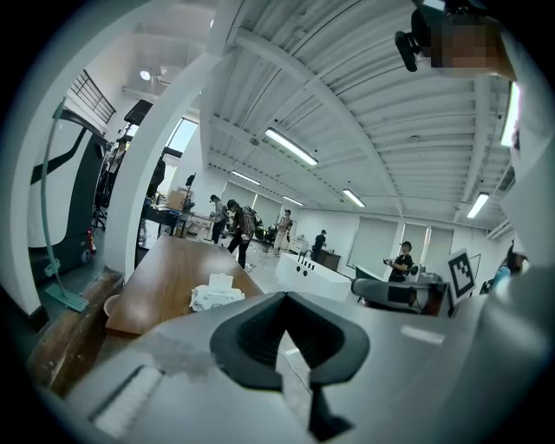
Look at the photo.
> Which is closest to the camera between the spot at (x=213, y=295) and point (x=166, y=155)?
It looks like the spot at (x=213, y=295) is nearer.
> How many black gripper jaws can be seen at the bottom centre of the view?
Two jaws
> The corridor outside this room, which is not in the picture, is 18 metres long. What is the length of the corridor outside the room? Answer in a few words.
18 metres
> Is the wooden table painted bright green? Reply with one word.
No
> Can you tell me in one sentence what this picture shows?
A wide fisheye view of a bright white workshop-like room, with a black gripper in front, a brown wooden table on the left and several people in the background.
